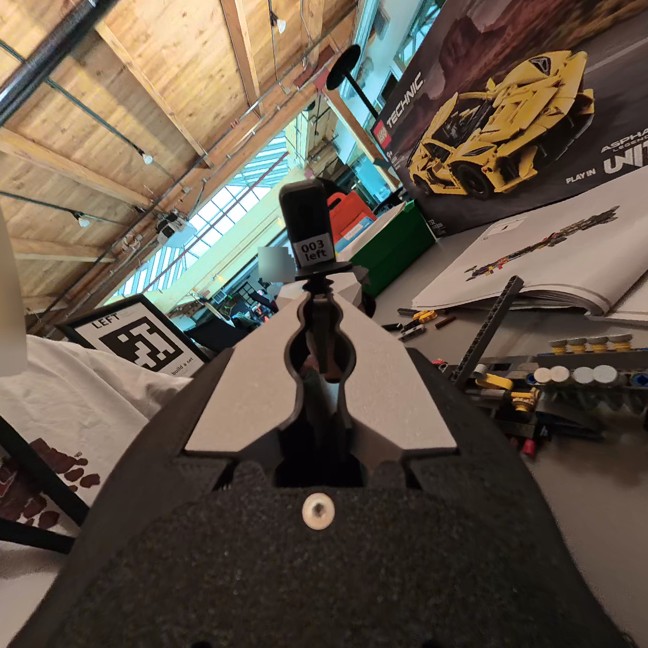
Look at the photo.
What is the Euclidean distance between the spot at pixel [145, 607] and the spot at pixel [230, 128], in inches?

That's roughly 230.5 inches.

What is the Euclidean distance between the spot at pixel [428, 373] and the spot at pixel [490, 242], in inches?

That's roughly 15.7 inches.

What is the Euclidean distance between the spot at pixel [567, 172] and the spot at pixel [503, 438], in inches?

That's roughly 15.7 inches.

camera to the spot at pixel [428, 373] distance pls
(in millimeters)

About 85 millimeters.

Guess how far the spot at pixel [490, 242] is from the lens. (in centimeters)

Depth: 39.7 centimeters.

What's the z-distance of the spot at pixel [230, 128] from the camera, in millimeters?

Somewhere near 4585 millimeters.

